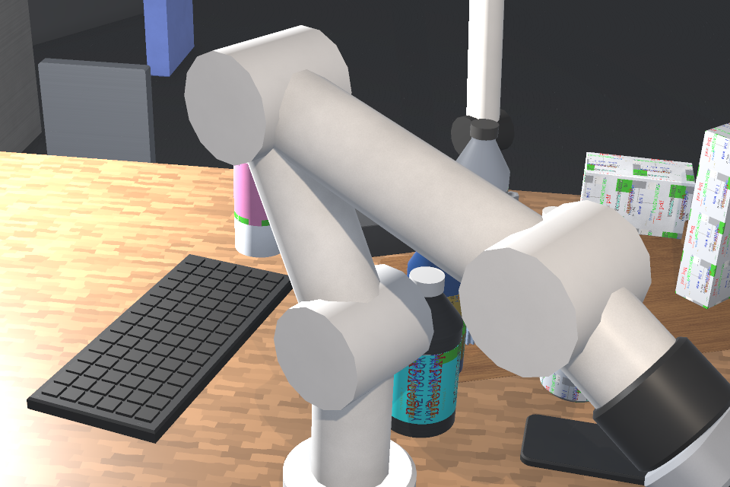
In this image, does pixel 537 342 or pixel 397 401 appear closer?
pixel 537 342

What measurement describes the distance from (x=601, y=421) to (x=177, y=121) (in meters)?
2.90

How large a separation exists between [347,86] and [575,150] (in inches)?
102.38

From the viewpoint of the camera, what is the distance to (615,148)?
3345 mm

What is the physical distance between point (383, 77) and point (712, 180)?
2.77 metres

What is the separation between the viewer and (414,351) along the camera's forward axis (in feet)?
2.71

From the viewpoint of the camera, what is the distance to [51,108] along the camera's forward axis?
2628mm

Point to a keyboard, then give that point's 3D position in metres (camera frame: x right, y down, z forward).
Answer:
(163, 348), at (-0.193, 0.101, 1.060)

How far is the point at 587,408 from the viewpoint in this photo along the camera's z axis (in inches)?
40.41

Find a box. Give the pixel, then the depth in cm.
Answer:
[642,191], 132.5 cm

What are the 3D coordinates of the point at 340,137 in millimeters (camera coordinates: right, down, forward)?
(-16, -70, 729)

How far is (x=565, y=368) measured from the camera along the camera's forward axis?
2.155ft

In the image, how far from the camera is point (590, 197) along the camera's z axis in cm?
134.1

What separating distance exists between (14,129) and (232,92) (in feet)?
8.20

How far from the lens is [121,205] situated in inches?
54.16

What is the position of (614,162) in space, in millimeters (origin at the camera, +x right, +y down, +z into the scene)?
(305, -99, 1356)

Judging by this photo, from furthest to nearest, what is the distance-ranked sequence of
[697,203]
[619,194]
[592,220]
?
[619,194] → [697,203] → [592,220]

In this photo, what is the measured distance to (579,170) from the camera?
10.436 feet
